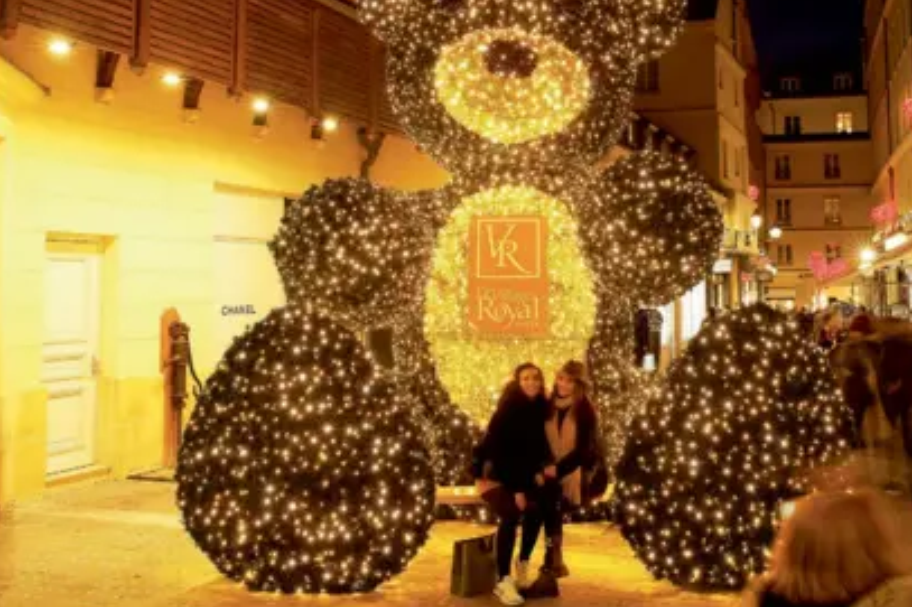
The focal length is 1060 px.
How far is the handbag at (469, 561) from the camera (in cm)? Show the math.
Endpoints: (472, 536), (472, 597)
Physical span ≈ 33.1 cm
Apparent span = 597 - 536 = 61 px
Distance from the camera = focal length × physical span / apparent span = 1060 × 33.1 / 61 = 575.2 cm
